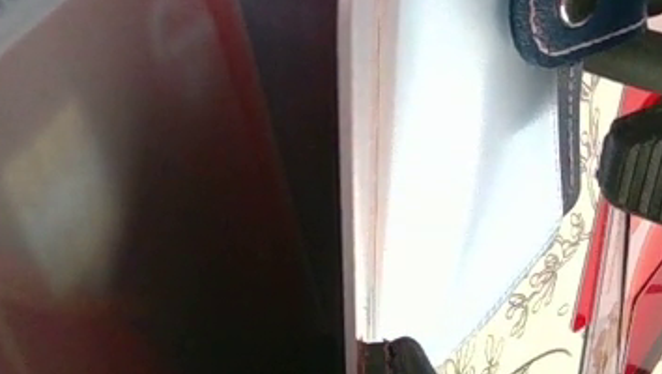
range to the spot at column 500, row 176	0.132 metres
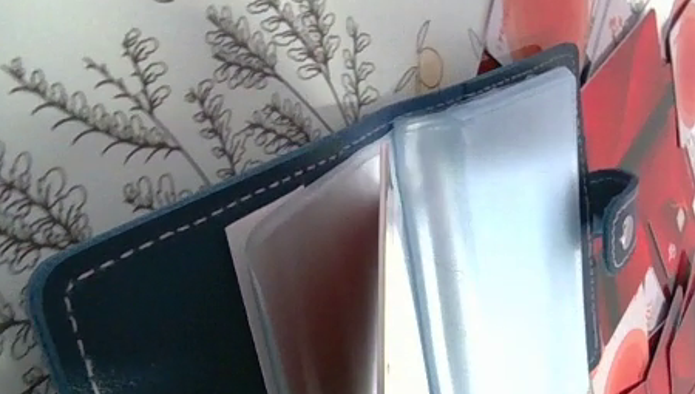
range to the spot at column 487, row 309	0.159 metres
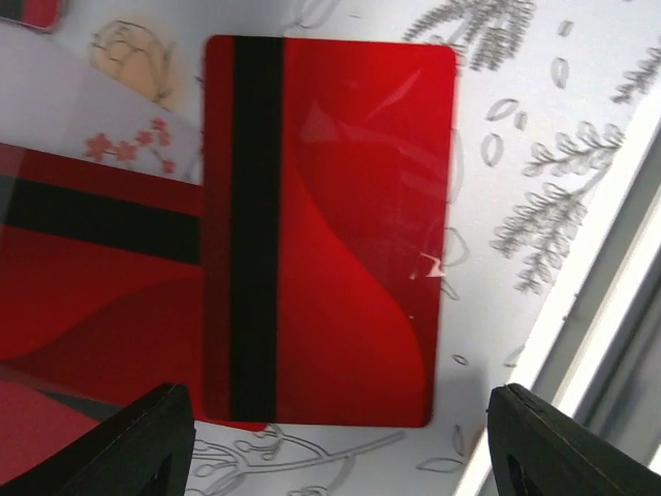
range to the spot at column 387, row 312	0.101 metres
